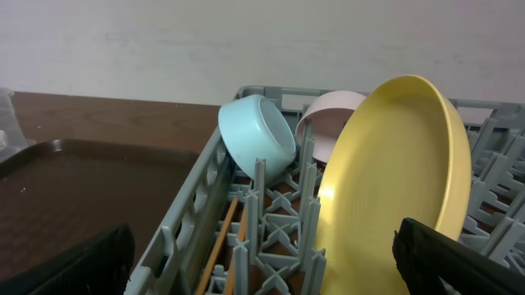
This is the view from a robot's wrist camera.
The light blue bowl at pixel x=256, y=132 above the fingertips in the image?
Yes.

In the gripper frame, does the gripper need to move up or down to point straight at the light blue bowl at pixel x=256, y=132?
You'd move down.

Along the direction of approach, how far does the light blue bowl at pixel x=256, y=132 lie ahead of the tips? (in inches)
Around 8.2 inches to go.

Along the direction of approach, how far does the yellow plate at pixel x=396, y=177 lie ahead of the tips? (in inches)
Around 4.2 inches to go.

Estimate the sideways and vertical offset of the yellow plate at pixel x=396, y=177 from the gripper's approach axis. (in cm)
Shift 10.5 centimetres to the right and 3.6 centimetres down.

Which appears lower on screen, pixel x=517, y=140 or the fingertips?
In the picture, the fingertips appear lower than pixel x=517, y=140.

